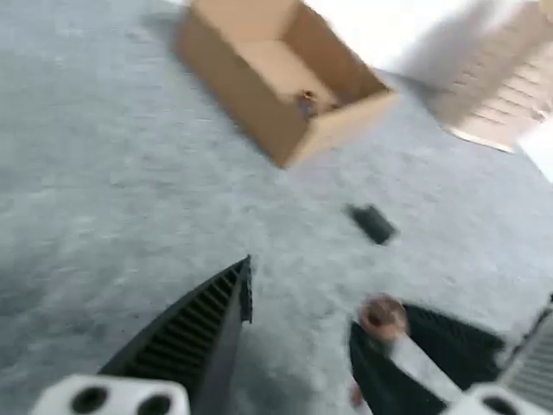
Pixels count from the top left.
How much further from the camera does the point at (394, 94) appear to be than the loose sleeve at (372, 223)? Round it.
7 cm
Kindly provide the distance between the loose sleeve at (372, 223) and the cardboard box at (242, 87). Round it.
15 cm
Could you work out the distance between the point at (204, 275) and the point at (170, 113)? Round it.
14 cm
